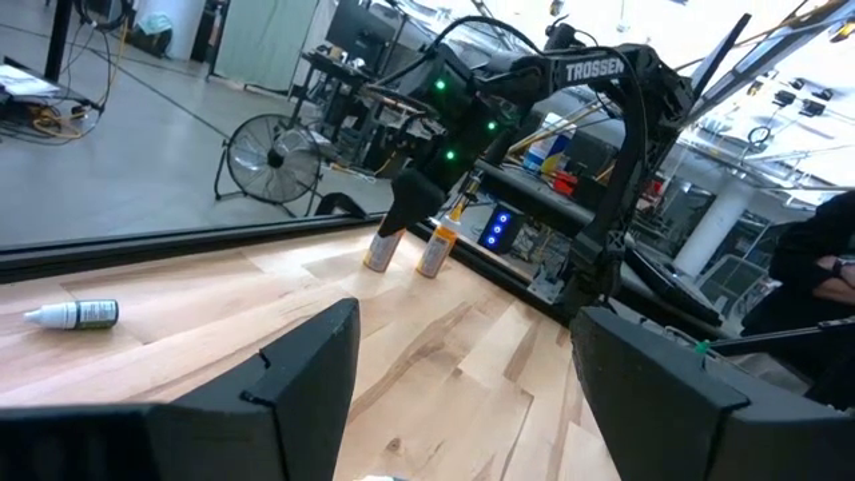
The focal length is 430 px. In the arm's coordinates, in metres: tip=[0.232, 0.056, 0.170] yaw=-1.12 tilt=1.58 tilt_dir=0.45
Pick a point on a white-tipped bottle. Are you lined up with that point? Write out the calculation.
White-tipped bottle: at (84, 314)
Where the gripper would land if lowered vertically: below the image
Offset right in the image ~ -0.192 m
Offset up in the image ~ 0.165 m
Image right, in the arm's axes = (cos(yaw), sin(yaw)) = (cos(-1.12), sin(-1.12)) = (0.436, -0.900)
Image up, in the arm's axes = (-sin(yaw), cos(yaw)) = (0.900, 0.436)
Move = offset right * image right + offset up * image up = -0.192 * (0.436, -0.900) + 0.165 * (0.900, 0.436) = (0.065, 0.245) m
Goal = tip + move = (0.232, 0.056) + (0.065, 0.245) = (0.297, 0.301) m
Length of the move = sqrt(0.065**2 + 0.245**2) = 0.253 m
Lined up (within 0.02 m)? 0.253 >= 0.02, so no
